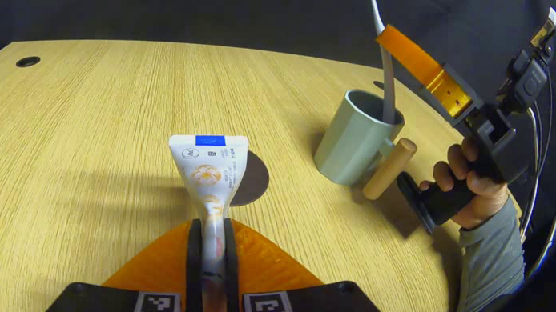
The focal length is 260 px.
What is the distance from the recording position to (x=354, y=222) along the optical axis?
31.7cm

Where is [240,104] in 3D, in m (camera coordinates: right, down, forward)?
(-0.064, -0.102, 0.436)

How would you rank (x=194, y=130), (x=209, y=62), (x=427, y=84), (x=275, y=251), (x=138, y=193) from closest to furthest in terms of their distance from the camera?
(x=275, y=251)
(x=427, y=84)
(x=138, y=193)
(x=194, y=130)
(x=209, y=62)

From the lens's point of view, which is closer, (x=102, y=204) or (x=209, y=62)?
(x=102, y=204)

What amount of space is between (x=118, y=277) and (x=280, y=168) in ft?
0.94

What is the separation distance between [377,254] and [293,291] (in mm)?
254

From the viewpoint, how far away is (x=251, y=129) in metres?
0.40

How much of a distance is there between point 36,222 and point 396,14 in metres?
0.92

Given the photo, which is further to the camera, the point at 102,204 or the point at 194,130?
the point at 194,130

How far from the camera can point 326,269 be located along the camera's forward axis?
0.837 ft

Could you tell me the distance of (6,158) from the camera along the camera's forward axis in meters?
0.20

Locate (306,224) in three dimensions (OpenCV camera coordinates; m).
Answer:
(0.037, 0.092, 0.295)

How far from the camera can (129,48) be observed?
0.47 m

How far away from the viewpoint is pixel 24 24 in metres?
0.32

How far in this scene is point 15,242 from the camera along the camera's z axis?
0.467 feet

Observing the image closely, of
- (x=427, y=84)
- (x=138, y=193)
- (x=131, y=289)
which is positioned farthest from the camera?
(x=138, y=193)

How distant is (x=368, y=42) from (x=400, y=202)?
1.904ft

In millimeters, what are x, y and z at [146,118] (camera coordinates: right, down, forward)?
(-197, -62, 345)

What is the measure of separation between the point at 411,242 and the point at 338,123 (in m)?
0.22

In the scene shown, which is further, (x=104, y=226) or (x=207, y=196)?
(x=104, y=226)

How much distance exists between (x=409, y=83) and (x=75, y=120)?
0.91 m

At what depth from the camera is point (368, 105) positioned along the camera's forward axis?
1.110 ft

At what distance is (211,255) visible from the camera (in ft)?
0.36
